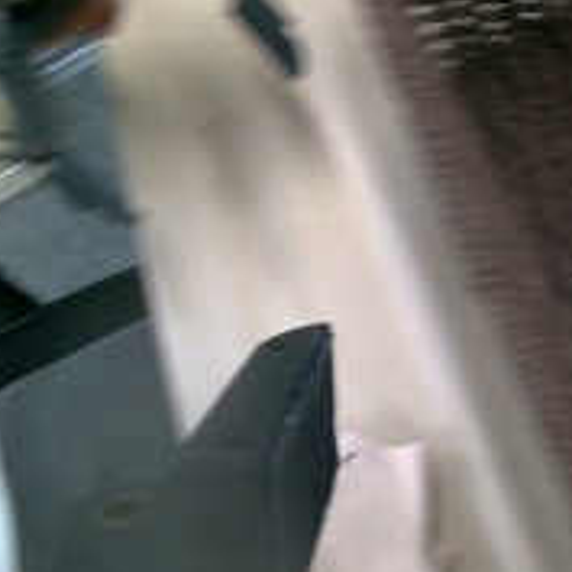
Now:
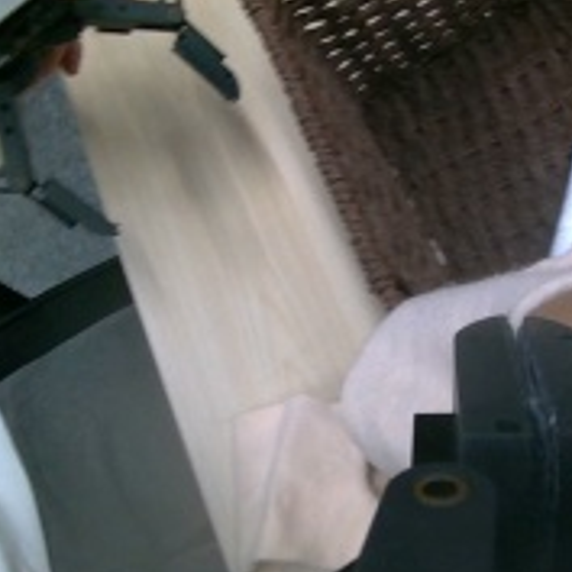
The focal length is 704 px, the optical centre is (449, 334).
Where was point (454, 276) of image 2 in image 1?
[556, 294]
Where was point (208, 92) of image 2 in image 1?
[261, 70]
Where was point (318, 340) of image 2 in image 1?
[371, 366]
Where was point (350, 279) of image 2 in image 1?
[417, 293]
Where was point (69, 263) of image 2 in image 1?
[100, 275]
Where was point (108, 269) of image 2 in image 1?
[133, 277]
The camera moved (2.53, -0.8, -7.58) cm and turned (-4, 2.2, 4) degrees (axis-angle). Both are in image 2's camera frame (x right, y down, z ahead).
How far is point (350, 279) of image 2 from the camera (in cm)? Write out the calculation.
In image 1: (417, 293)
Lens distortion: small
With the camera's turn undone = (417, 293) rotated by (4, -2.2, -4) degrees = (385, 247)
Shift in x = 385 − 350 = 35 px
Pixels from centre = 385 − 449 = -64 px
Depth = (focal length × move right − pixels from centre × move ahead) / shift = (704 × 2.53 − (-64) × (-7.58)) / 35 = (1781.12 − 485.12) / 35 = 1296 / 35 = 37.0 cm
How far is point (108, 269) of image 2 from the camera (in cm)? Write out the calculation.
In image 1: (133, 277)
Lens distortion: small
With the camera's turn undone = (133, 277) rotated by (4, -2.2, -4) degrees = (92, 249)
Shift in y = 249 − 269 = -20 px
Pixels from centre = 249 − 334 = -85 px
Depth = (focal length × move down − pixels from centre × move ahead) / shift = (704 × (-0.8) − (-85) × (-7.58)) / (-20) = (-563.2 − 644.3) / (-20) = -1207.5 / (-20) = 60.4 cm
